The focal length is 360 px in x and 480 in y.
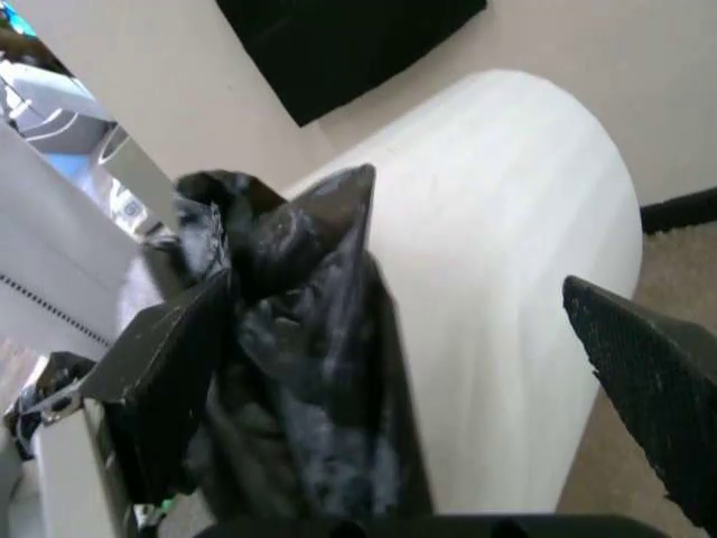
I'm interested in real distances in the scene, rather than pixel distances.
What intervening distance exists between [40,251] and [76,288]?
0.401 feet

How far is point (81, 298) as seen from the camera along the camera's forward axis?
116.2cm

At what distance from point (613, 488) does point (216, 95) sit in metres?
0.76

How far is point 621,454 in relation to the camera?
1.670 feet

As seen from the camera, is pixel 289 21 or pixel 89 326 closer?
pixel 289 21

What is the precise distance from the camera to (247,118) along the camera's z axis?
0.65 metres

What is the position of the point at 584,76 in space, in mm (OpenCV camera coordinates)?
(310, -195, 479)

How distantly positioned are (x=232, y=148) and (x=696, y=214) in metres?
0.79

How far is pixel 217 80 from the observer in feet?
1.99

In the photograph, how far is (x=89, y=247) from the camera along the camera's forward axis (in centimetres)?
119.4

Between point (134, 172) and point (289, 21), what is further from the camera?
point (134, 172)

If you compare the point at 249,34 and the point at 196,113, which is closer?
the point at 249,34

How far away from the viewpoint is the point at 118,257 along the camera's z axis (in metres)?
1.25

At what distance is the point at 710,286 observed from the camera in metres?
0.53

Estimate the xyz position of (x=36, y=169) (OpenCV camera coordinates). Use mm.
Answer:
(-971, -235, 1112)

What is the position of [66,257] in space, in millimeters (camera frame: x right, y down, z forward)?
(-903, -34, 1143)

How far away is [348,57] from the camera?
1.612ft

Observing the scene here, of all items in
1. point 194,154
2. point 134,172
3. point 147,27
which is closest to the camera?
point 147,27

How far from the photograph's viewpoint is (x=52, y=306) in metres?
1.11

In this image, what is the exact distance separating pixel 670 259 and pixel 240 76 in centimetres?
73.2

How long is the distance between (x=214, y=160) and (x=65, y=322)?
80.4 cm

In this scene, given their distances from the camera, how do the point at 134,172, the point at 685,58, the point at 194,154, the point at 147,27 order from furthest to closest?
the point at 134,172 → the point at 194,154 → the point at 147,27 → the point at 685,58

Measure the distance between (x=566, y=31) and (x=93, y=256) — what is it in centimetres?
136.5
